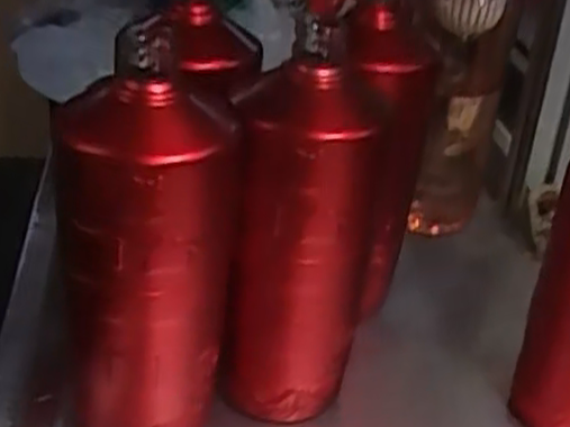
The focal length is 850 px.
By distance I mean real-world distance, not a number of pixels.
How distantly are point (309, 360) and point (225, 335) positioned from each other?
5.9 centimetres

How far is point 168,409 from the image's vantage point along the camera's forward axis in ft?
1.390

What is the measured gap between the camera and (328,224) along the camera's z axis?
1.354 ft

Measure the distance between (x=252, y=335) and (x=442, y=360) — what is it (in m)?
0.181

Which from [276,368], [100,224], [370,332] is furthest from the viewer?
[370,332]

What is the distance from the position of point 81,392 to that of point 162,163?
0.482ft

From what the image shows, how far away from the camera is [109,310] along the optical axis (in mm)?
383

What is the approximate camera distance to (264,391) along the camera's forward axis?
1.480 ft

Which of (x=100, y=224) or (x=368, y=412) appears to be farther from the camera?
(x=368, y=412)

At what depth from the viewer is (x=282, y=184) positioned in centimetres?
38.4

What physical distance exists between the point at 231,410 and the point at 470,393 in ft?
0.506

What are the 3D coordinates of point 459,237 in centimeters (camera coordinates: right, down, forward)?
(14.0, 2.0, 69.0)

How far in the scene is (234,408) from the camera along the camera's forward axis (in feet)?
1.508

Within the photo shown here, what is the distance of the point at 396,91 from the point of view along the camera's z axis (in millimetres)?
515

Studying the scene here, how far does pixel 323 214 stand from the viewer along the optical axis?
40.9 cm

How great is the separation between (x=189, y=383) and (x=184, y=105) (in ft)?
0.474

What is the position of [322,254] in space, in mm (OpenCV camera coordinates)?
(18, 20, 417)

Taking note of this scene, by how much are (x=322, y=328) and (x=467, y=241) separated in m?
0.283

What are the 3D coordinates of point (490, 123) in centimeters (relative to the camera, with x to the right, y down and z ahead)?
(17.1, -7.5, 71.7)

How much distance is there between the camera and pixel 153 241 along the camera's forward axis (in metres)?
0.365

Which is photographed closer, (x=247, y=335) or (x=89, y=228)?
(x=89, y=228)

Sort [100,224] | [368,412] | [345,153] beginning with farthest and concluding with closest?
[368,412], [345,153], [100,224]

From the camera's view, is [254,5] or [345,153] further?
[254,5]
